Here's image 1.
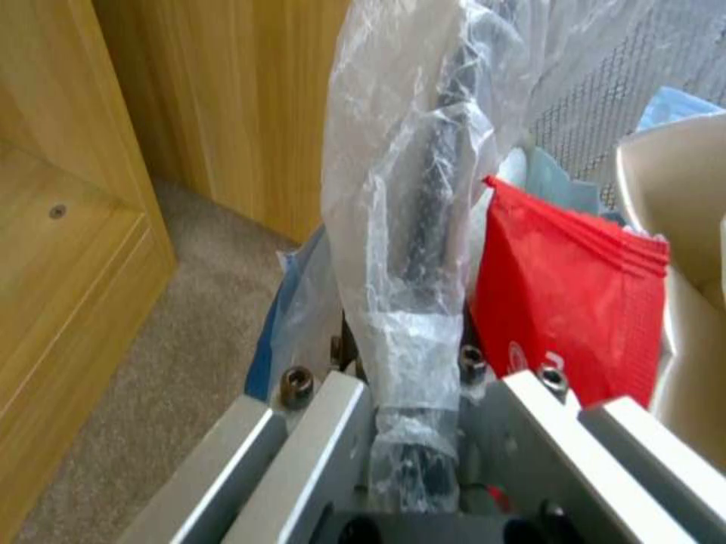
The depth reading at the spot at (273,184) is 17.3 in.
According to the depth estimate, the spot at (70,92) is 11.7 in from the camera.
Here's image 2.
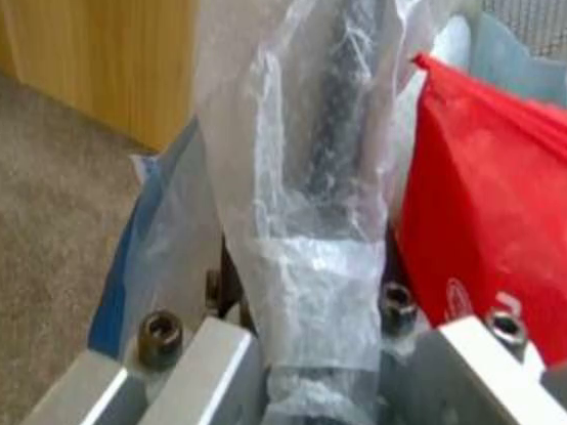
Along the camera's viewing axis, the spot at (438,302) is 5.5 in out.
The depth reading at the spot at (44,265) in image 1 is 12.7 in.
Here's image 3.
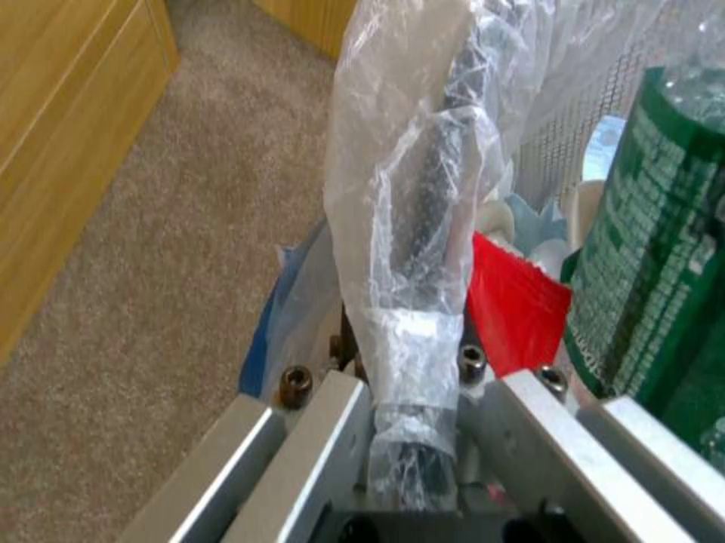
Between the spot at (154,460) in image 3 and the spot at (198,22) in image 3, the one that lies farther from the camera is the spot at (198,22) in image 3.
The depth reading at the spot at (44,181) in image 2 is 16.2 in.
